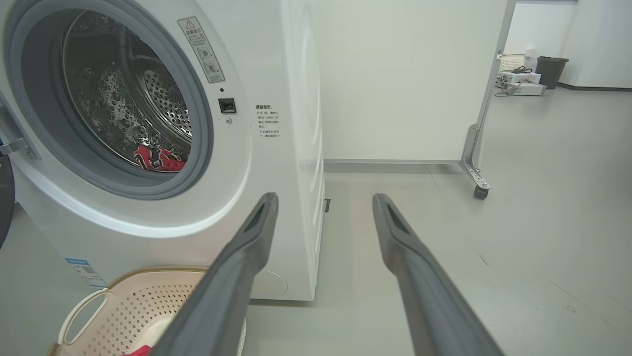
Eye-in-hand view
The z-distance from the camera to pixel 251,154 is 35 centimeters.
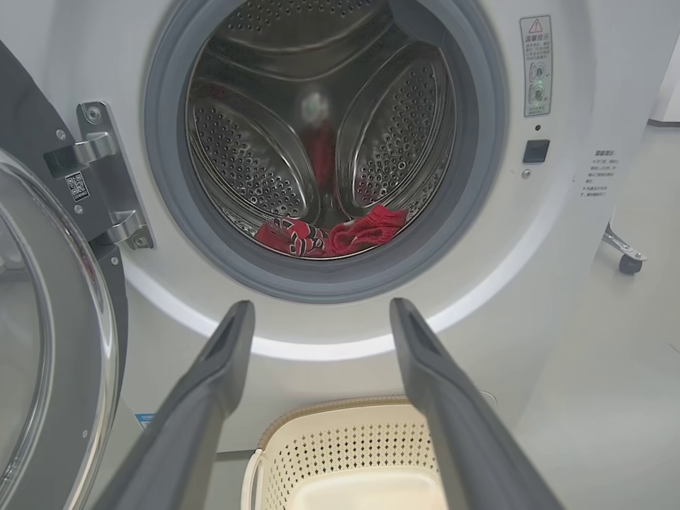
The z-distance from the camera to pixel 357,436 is 46 centimeters.
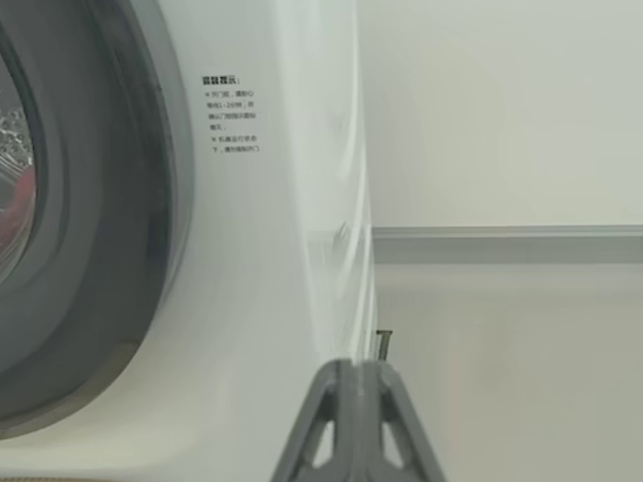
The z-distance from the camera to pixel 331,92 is 56 centimeters.
